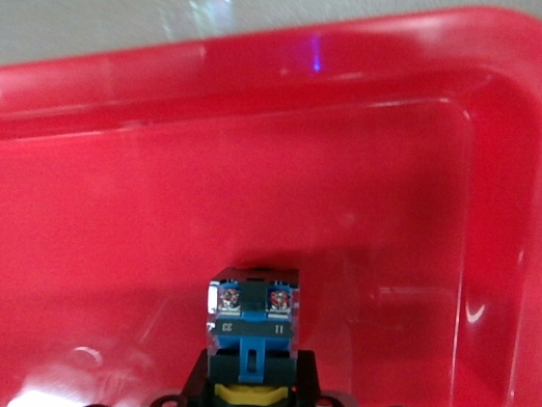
distance camera the button near <252, 316>
(in inches) Number only. Answer: 5.1
distance camera the spot at pixel <235, 109>
(in inches) Number only. Answer: 5.6
distance camera the spot at pixel <35, 383>
(in inches) Number only. Answer: 8.3
